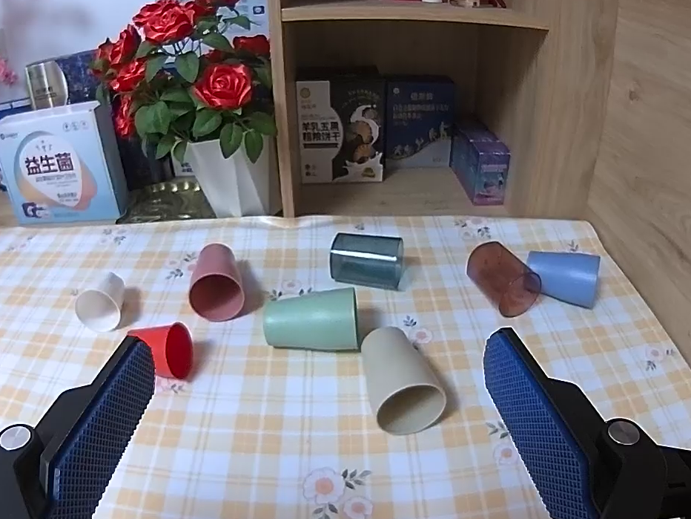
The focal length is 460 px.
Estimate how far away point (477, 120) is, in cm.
94.2
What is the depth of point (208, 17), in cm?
58.5
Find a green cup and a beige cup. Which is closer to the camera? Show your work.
Green cup: at (313, 318), depth ≈ 49.3 cm
Beige cup: at (403, 381), depth ≈ 39.3 cm
Depths: 39.3 < 49.3
Closer: beige cup
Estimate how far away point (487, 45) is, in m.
0.858
